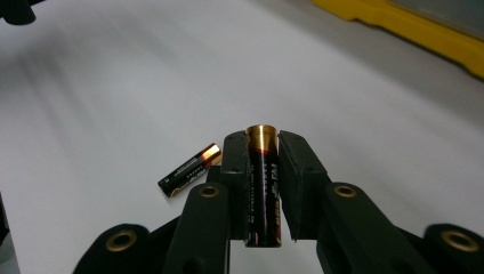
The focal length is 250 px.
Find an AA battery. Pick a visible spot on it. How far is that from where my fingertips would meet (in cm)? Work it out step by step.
Where the fingertips would meet: at (261, 151), depth ~ 11.2 cm
AA battery: at (264, 209), depth ~ 8.7 cm
Forward = object depth - fingertip depth = 8.7 - 11.2 = -2.5 cm
Right of the fingertips ~ -0.1 cm
Down from the fingertips ~ 1.9 cm
Straight-line distance = sqrt(forward**2 + right**2 + down**2) = sqrt((-2.5)**2 + (-0.1)**2 + 1.9**2) = 3.1 cm
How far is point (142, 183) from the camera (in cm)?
18.5
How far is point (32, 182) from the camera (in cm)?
19.5
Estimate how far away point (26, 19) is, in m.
0.229
